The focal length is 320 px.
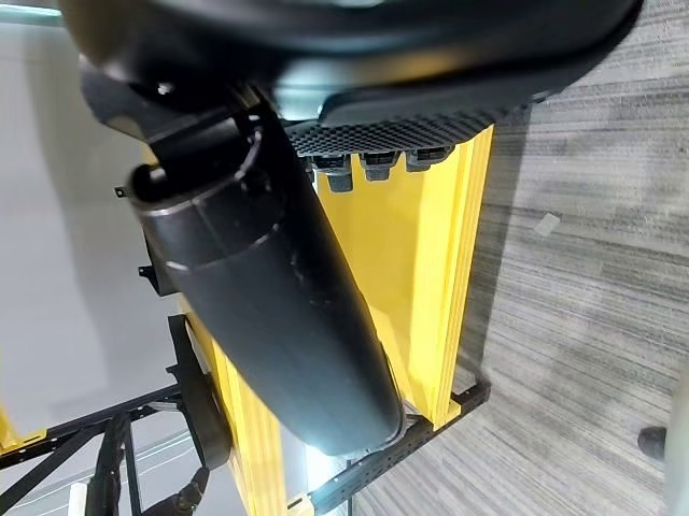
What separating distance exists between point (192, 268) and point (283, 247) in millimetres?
17

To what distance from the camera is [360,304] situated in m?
0.076

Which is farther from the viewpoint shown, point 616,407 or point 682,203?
point 616,407

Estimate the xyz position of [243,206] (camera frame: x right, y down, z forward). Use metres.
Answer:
(-0.017, -0.010, 0.055)

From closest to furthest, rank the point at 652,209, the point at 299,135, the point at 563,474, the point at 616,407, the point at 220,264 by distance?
the point at 220,264
the point at 299,135
the point at 652,209
the point at 616,407
the point at 563,474

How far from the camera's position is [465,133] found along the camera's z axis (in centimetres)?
7.7

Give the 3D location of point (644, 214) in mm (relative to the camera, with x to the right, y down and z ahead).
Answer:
(433, -76, 465)

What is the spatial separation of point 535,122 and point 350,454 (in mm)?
638

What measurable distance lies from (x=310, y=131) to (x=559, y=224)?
0.615 meters

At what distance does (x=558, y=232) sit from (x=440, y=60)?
62.7 cm

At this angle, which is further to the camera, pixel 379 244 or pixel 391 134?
pixel 379 244

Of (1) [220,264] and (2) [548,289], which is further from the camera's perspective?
(2) [548,289]

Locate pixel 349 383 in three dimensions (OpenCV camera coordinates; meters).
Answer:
(0.002, 0.028, 0.077)

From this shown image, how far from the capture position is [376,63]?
0.164 ft

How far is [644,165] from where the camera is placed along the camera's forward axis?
45.2 centimetres

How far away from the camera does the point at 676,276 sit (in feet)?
1.473

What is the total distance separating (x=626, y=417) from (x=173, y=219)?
739mm

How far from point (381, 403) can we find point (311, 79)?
7.8 centimetres

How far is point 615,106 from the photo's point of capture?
463 millimetres

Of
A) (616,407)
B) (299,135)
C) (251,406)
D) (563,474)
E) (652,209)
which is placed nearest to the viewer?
(299,135)

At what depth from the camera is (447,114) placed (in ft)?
0.212

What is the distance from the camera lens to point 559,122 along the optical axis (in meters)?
0.525

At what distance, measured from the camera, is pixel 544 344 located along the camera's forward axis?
0.626 m
